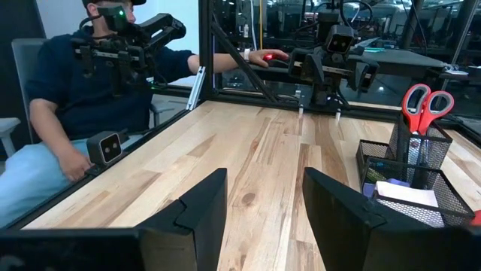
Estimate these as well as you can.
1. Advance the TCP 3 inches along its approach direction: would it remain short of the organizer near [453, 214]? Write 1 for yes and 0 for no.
1
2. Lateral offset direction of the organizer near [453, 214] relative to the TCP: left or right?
right
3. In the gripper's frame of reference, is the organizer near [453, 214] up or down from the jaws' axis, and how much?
down 5.3 inches
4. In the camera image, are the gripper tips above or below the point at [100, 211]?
above
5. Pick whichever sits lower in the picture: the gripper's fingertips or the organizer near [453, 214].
the organizer near [453, 214]
